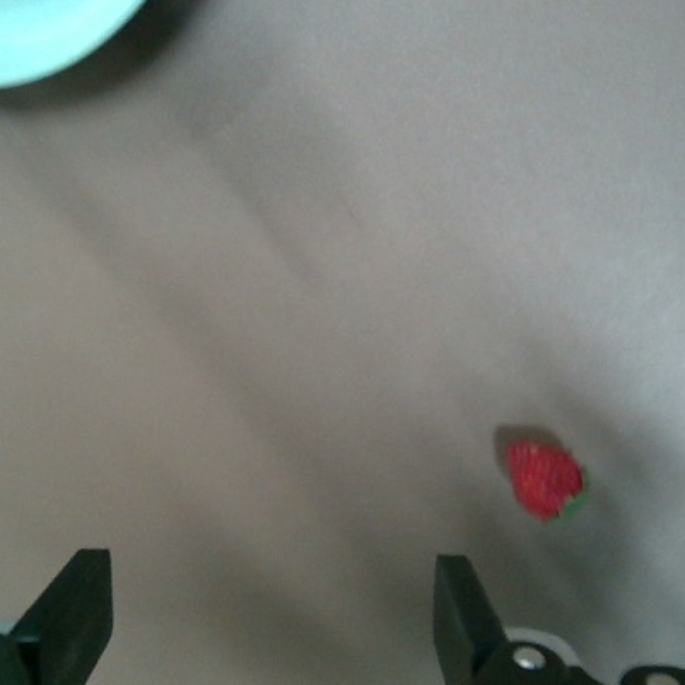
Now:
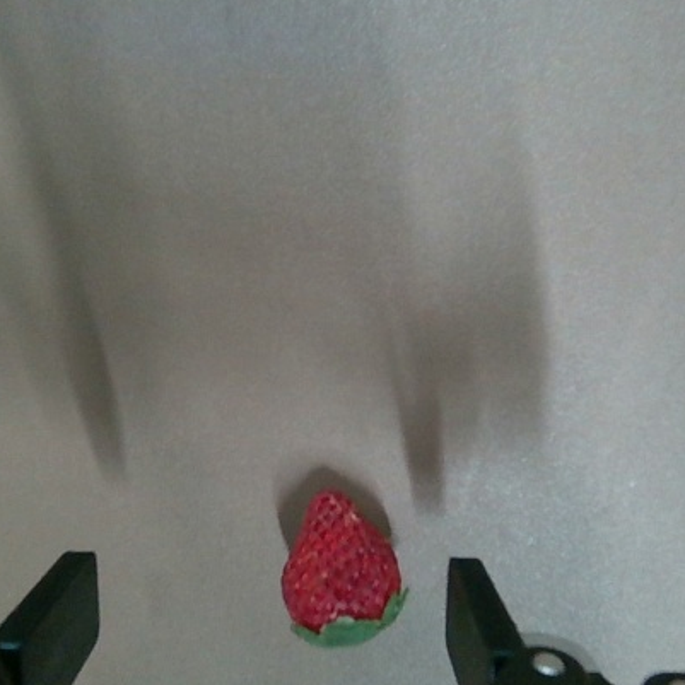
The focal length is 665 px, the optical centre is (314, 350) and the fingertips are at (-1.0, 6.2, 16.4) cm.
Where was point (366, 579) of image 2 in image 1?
[564, 475]
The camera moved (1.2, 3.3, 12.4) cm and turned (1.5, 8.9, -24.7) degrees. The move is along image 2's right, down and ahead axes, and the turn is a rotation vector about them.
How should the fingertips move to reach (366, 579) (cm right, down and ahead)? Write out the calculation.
In image 1: (564, 475)
Lens distortion: small, but the shift is too small to rely on once the turn is undone
Depth ~ 15.9 cm
Right of the camera = (x - centre x) * depth / focal length = (366 - 314) * 15.9 / 665 = 1.2 cm
Down from the camera = (y - centre y) * depth / focal length = (579 - 350) * 15.9 / 665 = 5.5 cm
Offset = (right, down, depth) - fingertips = (1.2, 5.5, 15.9) - (-1.0, 6.2, 16.4) = (2.2, -0.7, -0.5) cm
Would closing now pinch that exact spot? maybe
